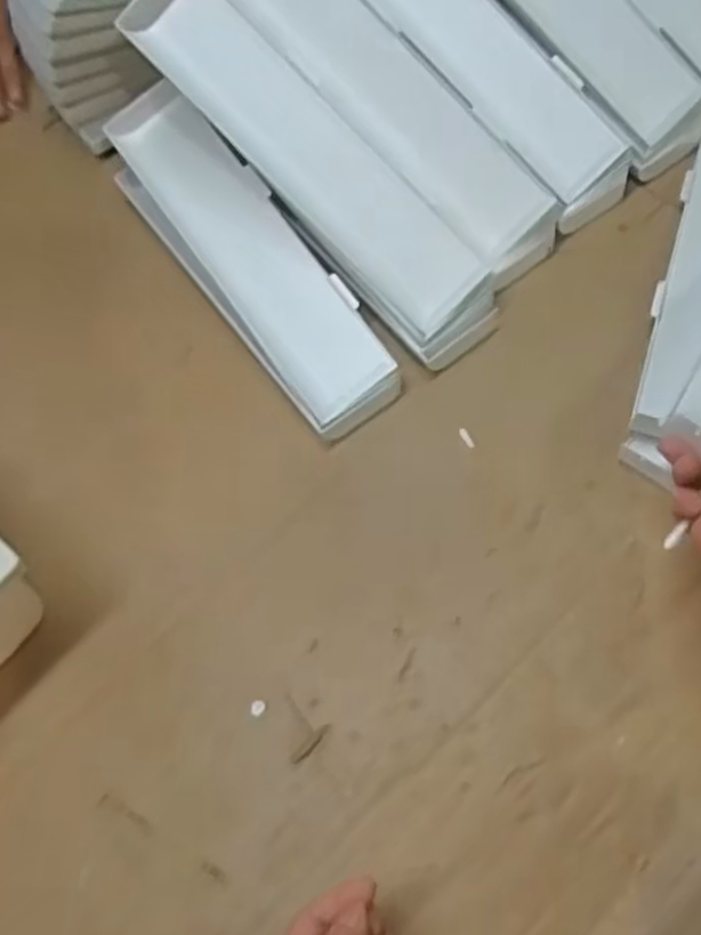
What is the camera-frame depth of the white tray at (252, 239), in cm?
72.6
